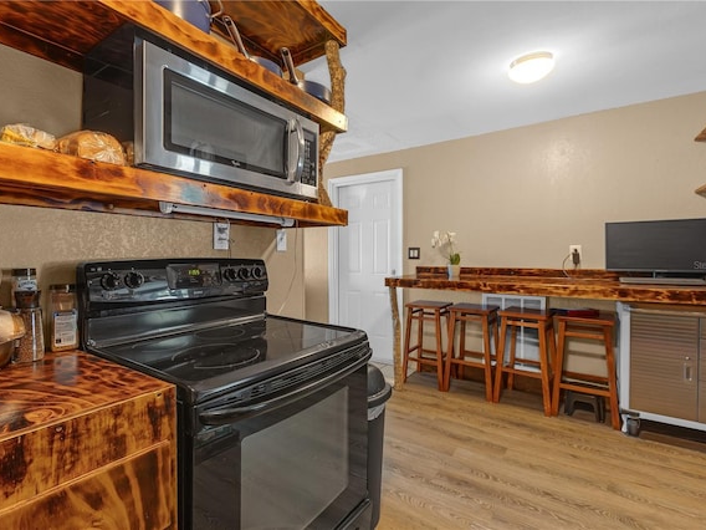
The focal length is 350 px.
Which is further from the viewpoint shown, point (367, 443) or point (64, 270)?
point (367, 443)

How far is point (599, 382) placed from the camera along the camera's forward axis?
289cm

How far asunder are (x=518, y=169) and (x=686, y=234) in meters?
1.26

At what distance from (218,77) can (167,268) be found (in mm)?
624

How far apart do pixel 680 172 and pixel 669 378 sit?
4.96 feet

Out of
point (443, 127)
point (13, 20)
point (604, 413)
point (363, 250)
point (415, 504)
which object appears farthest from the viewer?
point (363, 250)

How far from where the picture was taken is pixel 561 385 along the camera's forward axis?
8.71ft

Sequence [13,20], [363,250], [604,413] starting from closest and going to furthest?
1. [13,20]
2. [604,413]
3. [363,250]

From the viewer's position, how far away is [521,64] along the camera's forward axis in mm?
2100

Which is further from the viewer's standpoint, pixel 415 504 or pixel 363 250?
pixel 363 250

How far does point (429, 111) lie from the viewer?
289 centimetres

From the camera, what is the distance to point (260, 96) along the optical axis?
1177 mm

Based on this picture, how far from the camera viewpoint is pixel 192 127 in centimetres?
98

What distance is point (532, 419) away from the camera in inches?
102

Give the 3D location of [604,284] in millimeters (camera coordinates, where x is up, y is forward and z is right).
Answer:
(-142, 2679, 1845)

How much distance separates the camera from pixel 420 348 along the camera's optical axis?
3.36 m

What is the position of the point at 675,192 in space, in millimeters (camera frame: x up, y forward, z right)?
(538, 2718, 2384)

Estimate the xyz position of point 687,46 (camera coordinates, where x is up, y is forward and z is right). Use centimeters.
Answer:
(122, 206, 187)

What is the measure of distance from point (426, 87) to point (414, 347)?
223cm

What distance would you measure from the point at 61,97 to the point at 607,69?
2845 millimetres

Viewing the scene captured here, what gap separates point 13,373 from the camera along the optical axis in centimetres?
76

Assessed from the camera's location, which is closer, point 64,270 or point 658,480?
point 64,270

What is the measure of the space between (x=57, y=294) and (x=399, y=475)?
1764 millimetres
